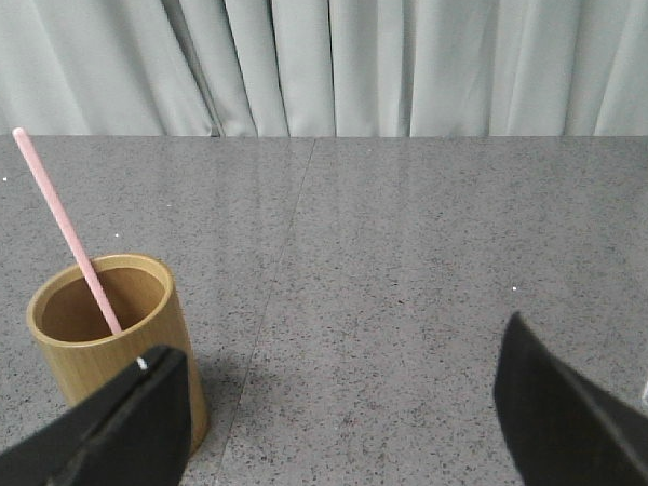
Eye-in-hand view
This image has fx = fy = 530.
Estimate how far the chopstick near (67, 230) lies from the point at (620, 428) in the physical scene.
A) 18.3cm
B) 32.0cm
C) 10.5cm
B
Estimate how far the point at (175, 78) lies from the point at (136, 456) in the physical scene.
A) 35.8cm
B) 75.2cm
B
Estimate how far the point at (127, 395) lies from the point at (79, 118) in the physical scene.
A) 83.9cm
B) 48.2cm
A
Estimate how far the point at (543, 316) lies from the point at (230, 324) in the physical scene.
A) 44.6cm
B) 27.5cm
B
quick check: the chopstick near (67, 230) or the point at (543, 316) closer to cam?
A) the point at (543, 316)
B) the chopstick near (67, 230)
B
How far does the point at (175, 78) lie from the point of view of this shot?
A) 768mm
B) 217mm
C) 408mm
A
